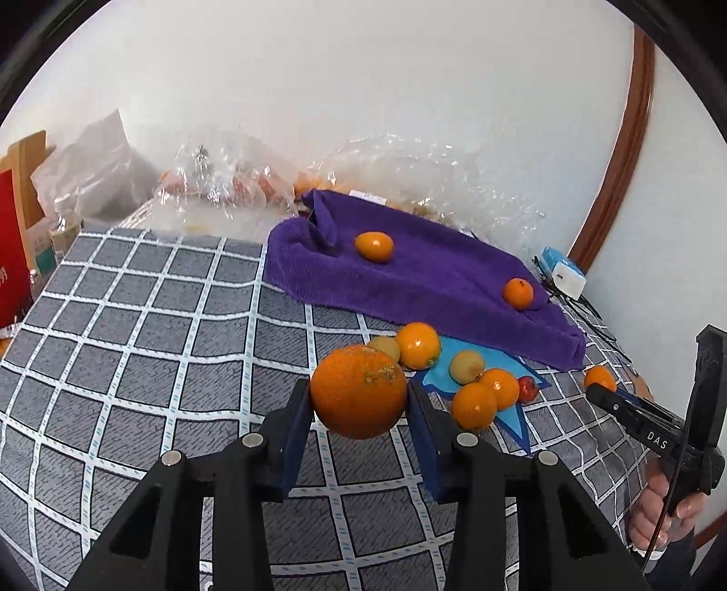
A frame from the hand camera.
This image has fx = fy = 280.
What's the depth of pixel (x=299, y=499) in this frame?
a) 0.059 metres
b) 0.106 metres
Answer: b)
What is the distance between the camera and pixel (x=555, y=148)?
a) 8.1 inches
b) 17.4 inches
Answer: b)
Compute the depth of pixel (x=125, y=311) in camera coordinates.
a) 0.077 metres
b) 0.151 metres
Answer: b)
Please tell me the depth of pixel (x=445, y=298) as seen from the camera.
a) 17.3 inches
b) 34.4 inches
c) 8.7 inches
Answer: c)
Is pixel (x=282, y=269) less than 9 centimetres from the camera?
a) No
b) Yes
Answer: a)
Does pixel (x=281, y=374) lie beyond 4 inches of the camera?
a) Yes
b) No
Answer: a)
